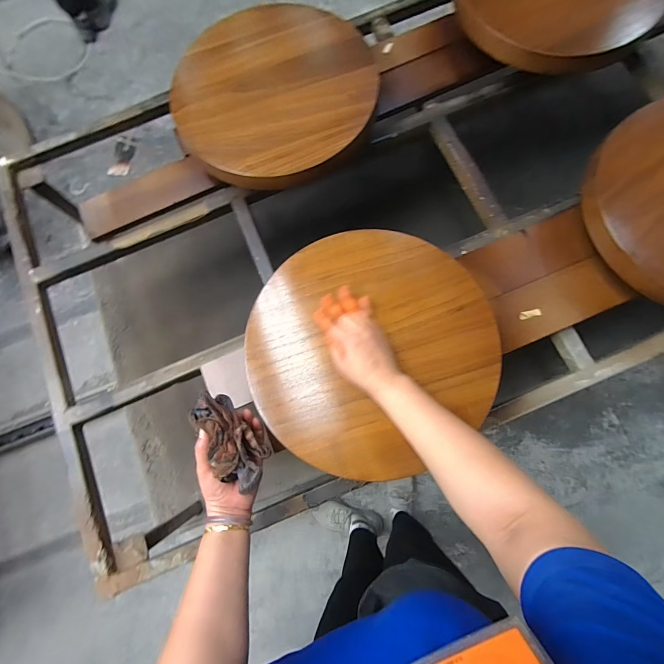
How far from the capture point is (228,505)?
47.6 cm

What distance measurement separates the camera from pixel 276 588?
1209 mm

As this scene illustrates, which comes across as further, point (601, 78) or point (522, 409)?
point (601, 78)

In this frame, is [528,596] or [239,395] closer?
[528,596]

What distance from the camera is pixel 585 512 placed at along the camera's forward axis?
1.23m

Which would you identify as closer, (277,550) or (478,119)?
(478,119)

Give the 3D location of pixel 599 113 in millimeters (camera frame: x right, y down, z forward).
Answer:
(887, -723, 1144)

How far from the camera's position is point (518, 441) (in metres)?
1.29

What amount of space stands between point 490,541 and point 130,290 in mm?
1128

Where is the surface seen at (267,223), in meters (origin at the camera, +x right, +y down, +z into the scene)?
(-0.213, -0.350, 1.097)

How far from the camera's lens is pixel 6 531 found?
1.28 metres

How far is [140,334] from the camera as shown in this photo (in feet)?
3.36

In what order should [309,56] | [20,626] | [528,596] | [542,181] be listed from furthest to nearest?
[20,626], [542,181], [309,56], [528,596]

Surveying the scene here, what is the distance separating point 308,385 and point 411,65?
31.03 inches

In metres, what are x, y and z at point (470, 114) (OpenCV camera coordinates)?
(0.429, -0.673, 1.067)

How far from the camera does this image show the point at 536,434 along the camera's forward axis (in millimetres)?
1290

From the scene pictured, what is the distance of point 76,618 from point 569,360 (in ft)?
6.19

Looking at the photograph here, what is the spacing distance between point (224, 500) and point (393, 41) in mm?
1015

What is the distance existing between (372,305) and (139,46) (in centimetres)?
217.1

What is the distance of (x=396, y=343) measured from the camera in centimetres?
54.2

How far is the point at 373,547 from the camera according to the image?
1.07 meters

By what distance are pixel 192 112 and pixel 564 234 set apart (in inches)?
30.30

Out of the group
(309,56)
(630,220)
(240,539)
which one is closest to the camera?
(240,539)
